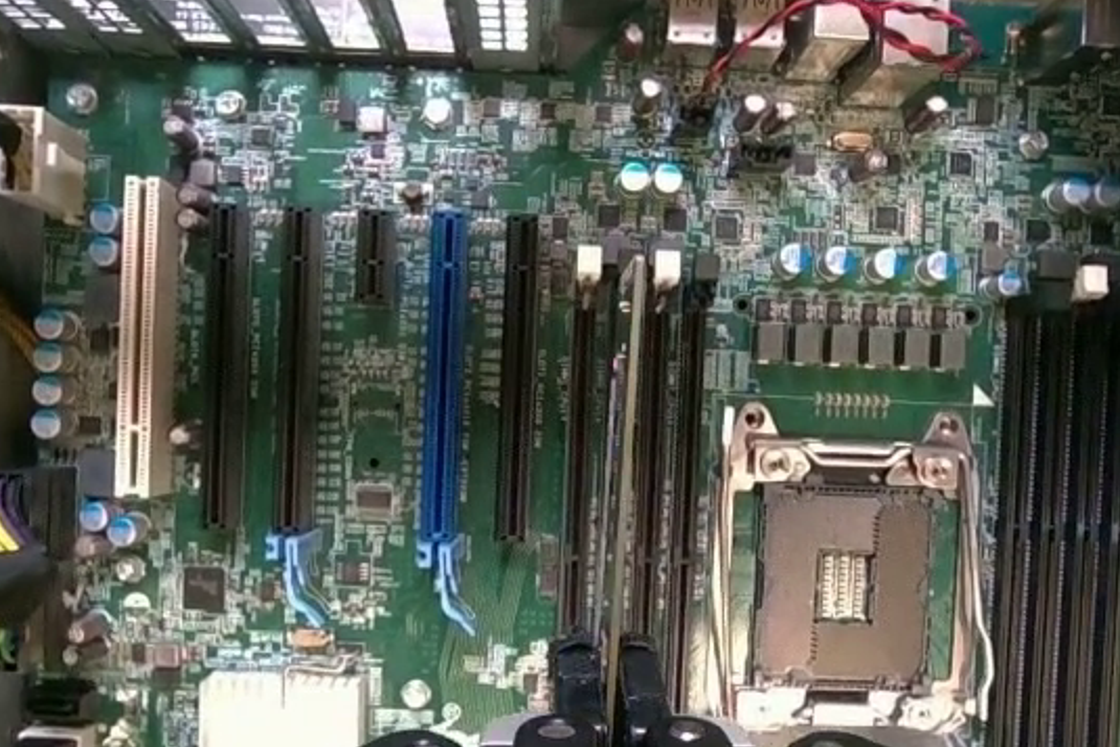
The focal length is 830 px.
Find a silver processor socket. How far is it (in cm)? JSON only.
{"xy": [853, 572], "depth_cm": 23.6}
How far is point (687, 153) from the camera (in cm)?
23.4
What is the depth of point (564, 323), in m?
0.234
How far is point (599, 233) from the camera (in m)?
0.234
